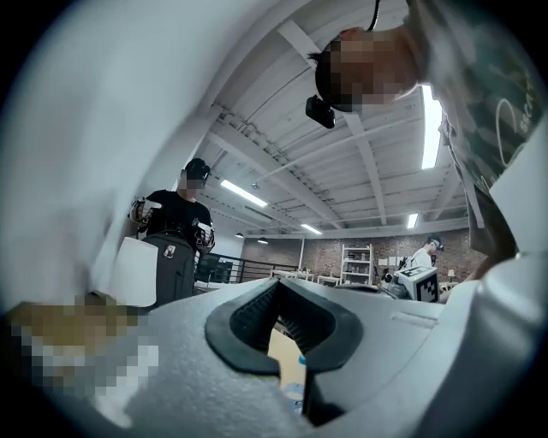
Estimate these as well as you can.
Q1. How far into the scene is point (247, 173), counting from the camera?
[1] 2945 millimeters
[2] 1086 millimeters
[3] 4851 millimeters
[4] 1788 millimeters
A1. 1

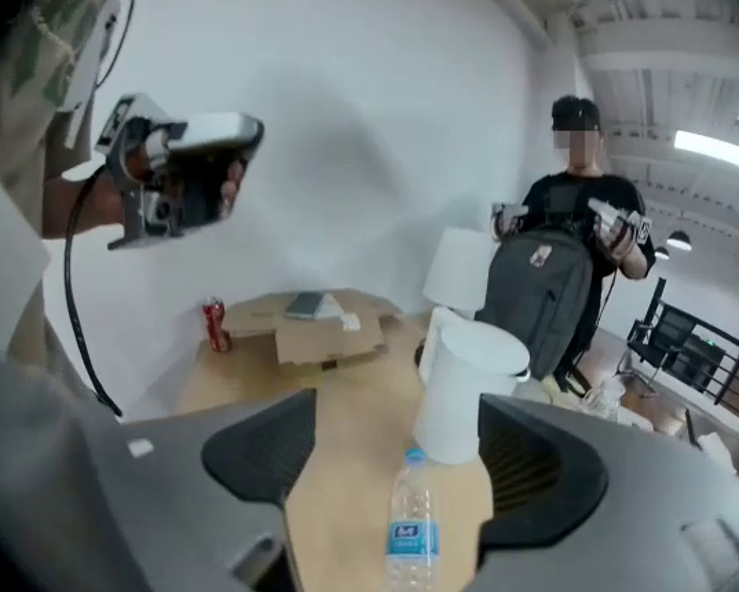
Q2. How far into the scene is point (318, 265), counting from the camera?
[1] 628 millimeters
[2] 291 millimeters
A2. 1

